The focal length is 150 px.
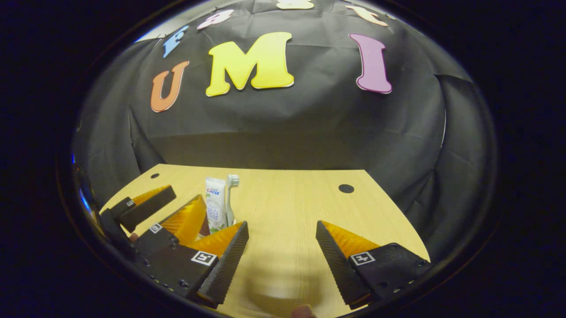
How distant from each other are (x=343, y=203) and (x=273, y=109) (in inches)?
15.33

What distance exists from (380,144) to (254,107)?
1.618ft

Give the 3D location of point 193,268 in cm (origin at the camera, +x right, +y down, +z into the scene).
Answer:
(-4.9, 6.1, 5.2)

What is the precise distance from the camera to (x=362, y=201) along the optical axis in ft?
1.09

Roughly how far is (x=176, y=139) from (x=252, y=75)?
47.4 centimetres

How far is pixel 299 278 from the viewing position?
0.16 metres

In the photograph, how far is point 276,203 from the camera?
350mm

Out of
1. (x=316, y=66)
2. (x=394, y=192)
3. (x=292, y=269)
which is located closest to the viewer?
(x=292, y=269)

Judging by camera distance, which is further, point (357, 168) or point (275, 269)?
point (357, 168)

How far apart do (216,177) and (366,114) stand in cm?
60.9

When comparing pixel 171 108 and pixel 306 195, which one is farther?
pixel 171 108

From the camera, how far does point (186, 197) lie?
0.38 metres

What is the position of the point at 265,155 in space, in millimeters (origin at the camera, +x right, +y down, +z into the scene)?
(-58, -74, 544)

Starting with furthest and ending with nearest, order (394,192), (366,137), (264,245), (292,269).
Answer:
(394,192) → (366,137) → (264,245) → (292,269)

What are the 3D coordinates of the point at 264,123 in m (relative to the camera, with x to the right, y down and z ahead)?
(-0.058, -0.193, 0.473)

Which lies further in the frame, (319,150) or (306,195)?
(319,150)

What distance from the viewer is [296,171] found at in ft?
1.73

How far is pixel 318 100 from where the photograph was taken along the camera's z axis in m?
0.41

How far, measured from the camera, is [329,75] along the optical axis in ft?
1.18

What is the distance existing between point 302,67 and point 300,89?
9.7 centimetres

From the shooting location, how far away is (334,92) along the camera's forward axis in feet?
1.28

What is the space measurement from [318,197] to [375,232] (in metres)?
0.18

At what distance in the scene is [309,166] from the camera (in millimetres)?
550
